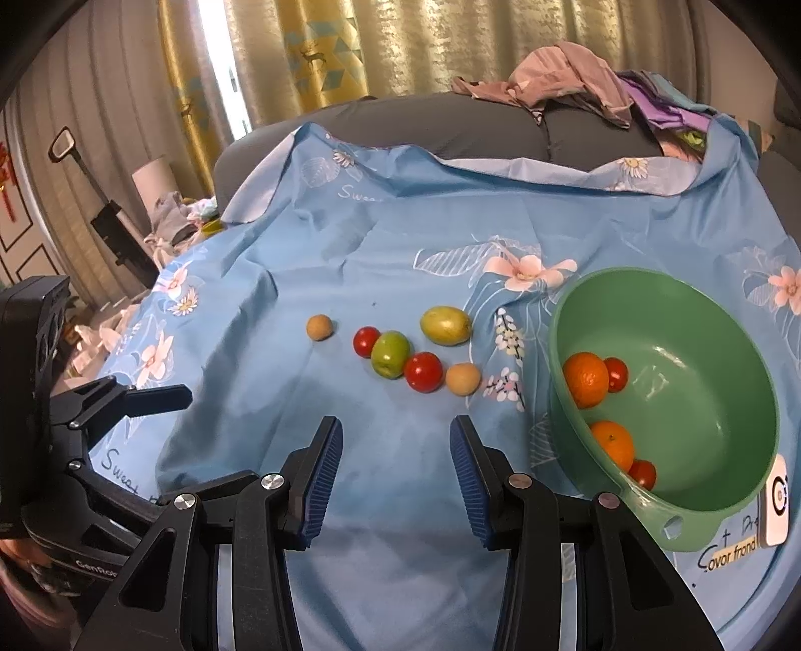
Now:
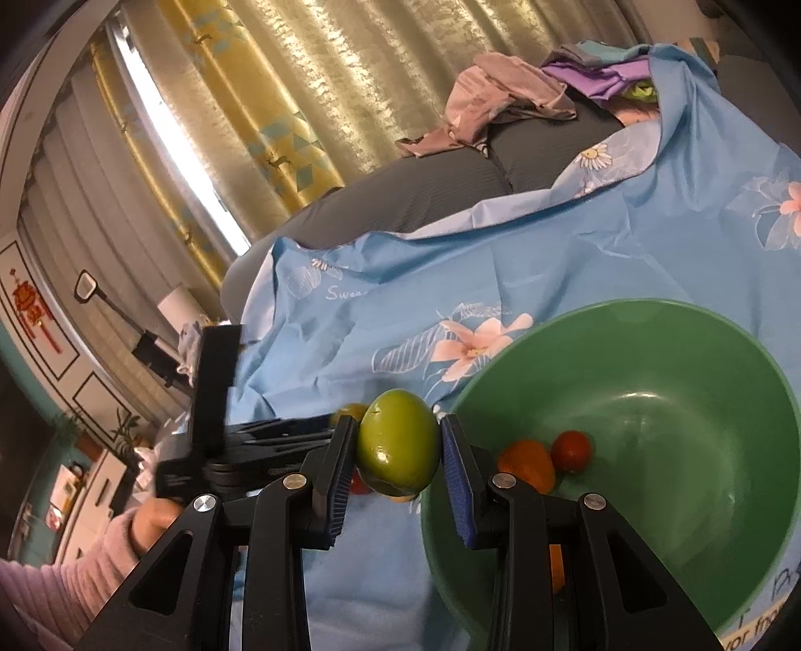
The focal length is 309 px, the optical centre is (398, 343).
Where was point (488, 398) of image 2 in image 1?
[572, 308]
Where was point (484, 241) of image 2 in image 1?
[512, 192]
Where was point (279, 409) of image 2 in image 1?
[282, 288]
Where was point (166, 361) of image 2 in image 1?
[124, 236]
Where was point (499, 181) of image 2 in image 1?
[541, 148]
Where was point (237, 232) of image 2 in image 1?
[241, 115]
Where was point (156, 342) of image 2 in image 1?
[119, 214]
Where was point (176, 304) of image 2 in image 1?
[153, 176]
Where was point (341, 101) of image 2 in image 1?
[402, 23]
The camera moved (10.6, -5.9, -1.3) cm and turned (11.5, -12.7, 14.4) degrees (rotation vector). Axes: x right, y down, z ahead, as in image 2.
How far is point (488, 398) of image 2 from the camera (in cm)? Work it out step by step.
In image 1: (572, 308)
Lens distortion: too large to triangulate
Depth ≈ 18.4 cm
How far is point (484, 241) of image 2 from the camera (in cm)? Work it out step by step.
In image 1: (512, 192)
Lens distortion: too large to triangulate
Depth ≈ 50.0 cm
